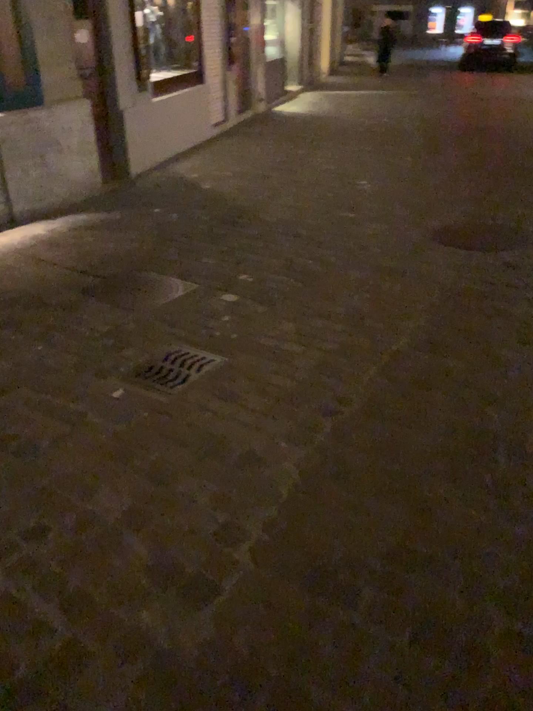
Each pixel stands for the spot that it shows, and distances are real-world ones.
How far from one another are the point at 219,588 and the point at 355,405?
3.32 ft

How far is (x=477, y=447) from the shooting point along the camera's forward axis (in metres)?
2.11

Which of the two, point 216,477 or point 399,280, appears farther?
point 399,280

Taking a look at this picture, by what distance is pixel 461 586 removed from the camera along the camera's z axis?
5.19 ft

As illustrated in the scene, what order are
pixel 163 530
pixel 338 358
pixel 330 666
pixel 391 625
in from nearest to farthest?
1. pixel 330 666
2. pixel 391 625
3. pixel 163 530
4. pixel 338 358

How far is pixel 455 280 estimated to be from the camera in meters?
3.58

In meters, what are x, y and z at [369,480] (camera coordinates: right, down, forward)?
(0.35, 0.44, 1.98)

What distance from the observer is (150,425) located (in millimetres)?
2281

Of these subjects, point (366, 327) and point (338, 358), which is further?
point (366, 327)

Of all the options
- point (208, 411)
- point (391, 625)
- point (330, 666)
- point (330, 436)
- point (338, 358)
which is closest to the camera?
point (330, 666)

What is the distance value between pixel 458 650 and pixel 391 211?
4.08 metres

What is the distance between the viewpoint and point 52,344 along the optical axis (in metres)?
2.88

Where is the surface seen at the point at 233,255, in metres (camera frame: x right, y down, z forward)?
(-0.22, -0.63, 4.03)

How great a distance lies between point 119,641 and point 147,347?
5.30 feet

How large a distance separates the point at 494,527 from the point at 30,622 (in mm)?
1309

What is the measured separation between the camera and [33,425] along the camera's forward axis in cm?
228

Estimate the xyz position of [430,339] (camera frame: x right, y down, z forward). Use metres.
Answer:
(0.80, -0.04, 2.88)

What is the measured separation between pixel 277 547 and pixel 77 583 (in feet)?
1.83

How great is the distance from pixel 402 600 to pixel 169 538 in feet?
2.21

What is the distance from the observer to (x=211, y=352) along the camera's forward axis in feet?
9.23

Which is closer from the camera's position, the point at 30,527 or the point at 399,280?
the point at 30,527

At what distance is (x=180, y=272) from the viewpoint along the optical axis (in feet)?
12.3

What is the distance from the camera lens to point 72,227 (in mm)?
4492
